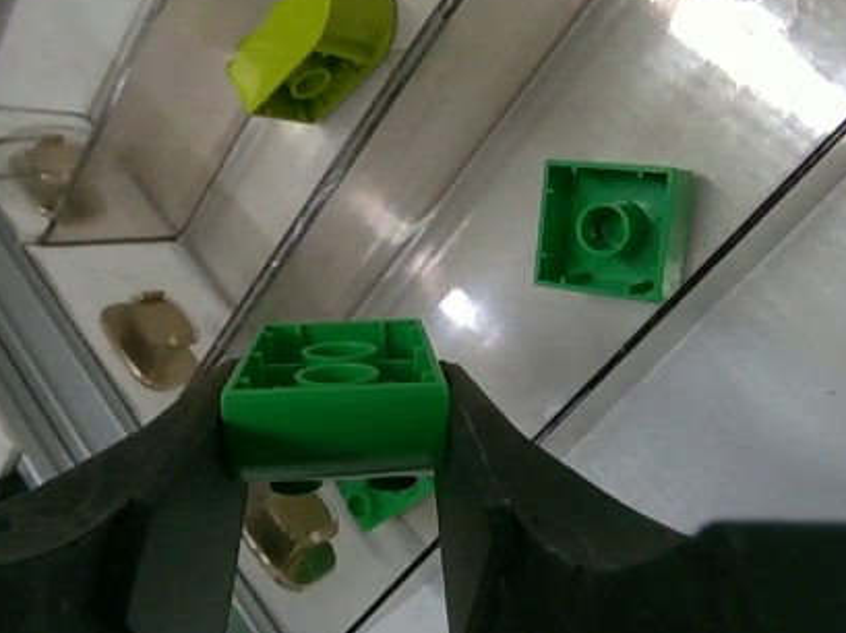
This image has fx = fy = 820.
How long is a straight line from the fingertips to the small green lego near x=325, y=36? No need to be exact. Answer: 12 centimetres
Find the depth of the green brick near x=329, y=398. No need to be exact. Answer: 12 centimetres
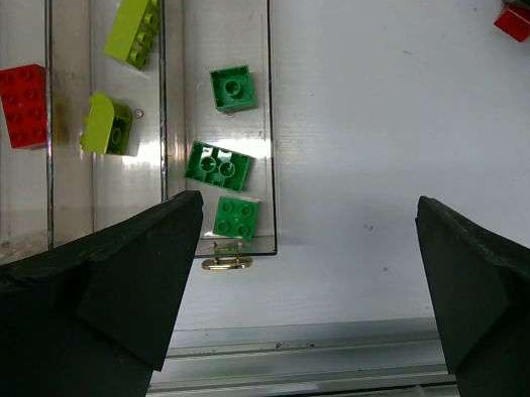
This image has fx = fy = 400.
How long is a straight line from the fingertips to the red lego near x=23, y=82? No need to be exact. Answer: 29 centimetres
Find the depth of the small green lego near x=131, y=39. No need to be exact. Answer: 31 centimetres
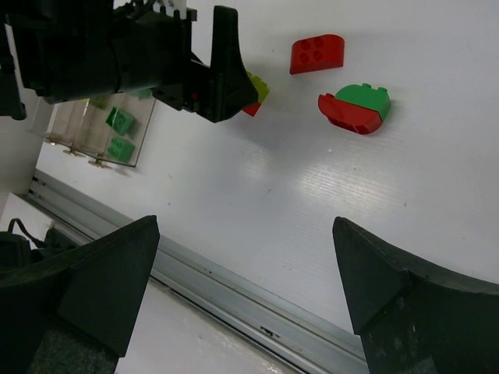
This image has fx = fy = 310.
How long is a straight line from the fingertips to the small green brick near x=260, y=86? No need to be exact. Answer: 26 centimetres
Find the depth of the small green lego near x=120, y=148. No need to be exact. Answer: 48 centimetres
